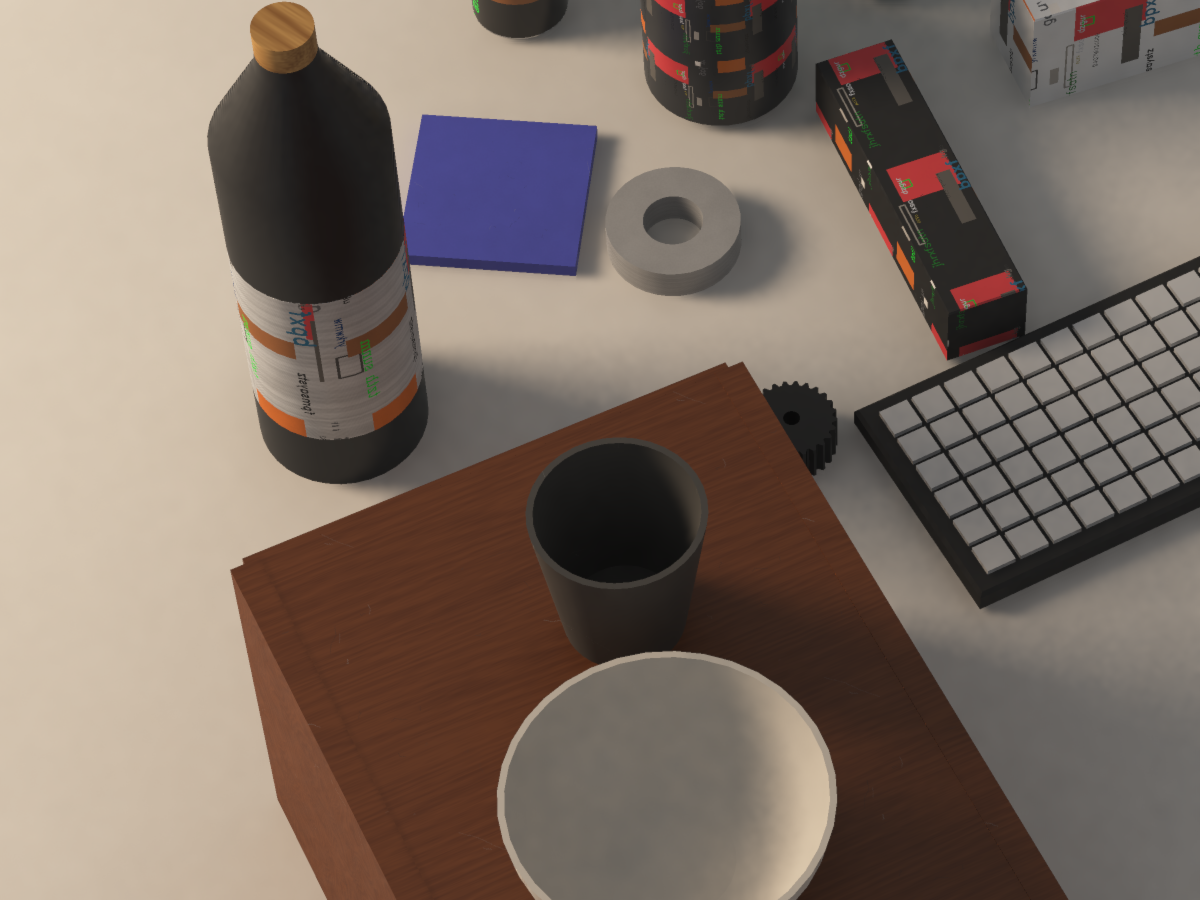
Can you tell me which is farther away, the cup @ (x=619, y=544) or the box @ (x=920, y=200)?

the box

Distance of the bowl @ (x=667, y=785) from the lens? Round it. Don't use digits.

six feet

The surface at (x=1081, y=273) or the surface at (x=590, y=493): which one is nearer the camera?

the surface at (x=590, y=493)

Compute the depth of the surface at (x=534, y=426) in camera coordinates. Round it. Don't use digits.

eight feet

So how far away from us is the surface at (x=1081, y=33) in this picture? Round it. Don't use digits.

eight feet

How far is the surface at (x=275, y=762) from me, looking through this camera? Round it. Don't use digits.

seven feet

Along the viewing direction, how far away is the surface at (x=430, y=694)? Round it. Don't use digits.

seven feet

